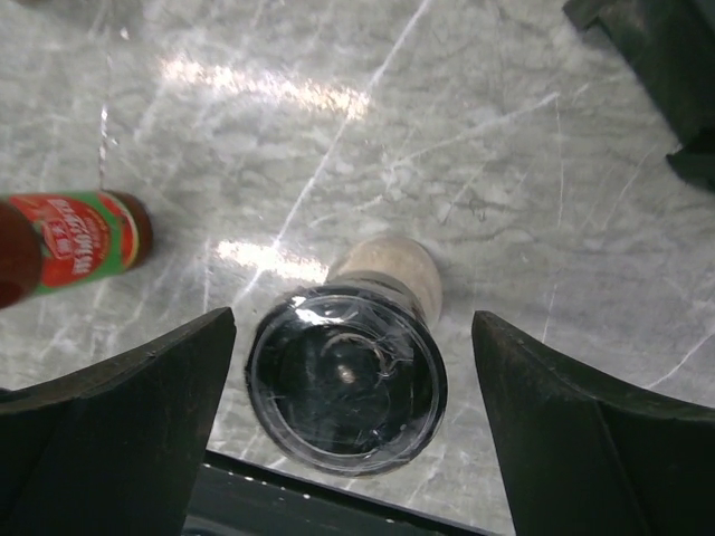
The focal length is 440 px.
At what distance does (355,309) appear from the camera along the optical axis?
0.125 m

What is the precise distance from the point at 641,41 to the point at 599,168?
6.2 cm

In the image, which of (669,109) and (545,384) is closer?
(545,384)

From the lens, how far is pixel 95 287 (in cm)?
29.1

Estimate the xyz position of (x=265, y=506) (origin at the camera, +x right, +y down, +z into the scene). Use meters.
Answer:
(-0.069, 0.165, 0.299)

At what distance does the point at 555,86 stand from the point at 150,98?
0.229 meters

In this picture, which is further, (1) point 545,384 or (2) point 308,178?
(2) point 308,178

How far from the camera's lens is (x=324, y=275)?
0.264 m

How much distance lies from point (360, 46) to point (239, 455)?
0.882 ft

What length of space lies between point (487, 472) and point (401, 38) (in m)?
0.260

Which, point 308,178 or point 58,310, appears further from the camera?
point 58,310

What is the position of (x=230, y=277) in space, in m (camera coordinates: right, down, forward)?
(-0.084, 0.007, 0.274)

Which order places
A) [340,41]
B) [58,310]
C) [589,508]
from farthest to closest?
[58,310] → [340,41] → [589,508]

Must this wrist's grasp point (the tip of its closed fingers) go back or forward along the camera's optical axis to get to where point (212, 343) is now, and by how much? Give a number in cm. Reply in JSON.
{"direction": "back", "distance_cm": 1.8}

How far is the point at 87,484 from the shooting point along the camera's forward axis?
74mm

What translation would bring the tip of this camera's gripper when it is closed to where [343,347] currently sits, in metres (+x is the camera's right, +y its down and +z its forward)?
(-0.001, 0.005, -0.025)

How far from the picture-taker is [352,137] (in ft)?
0.806

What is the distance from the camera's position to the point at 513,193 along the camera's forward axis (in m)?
0.238

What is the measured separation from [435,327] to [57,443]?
211 millimetres

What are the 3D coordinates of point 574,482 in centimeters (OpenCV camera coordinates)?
(3.6, 3.7, 7.4)

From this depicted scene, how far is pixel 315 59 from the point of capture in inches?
9.47

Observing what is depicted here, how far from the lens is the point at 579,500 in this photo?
0.239ft

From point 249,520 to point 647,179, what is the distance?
1.073 feet

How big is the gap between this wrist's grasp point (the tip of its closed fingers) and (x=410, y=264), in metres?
0.073

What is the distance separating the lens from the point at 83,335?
0.983ft

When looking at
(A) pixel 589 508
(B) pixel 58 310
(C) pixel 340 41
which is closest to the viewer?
(A) pixel 589 508

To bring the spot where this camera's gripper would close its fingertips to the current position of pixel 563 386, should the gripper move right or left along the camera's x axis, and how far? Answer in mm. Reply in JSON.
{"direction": "right", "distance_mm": 42}
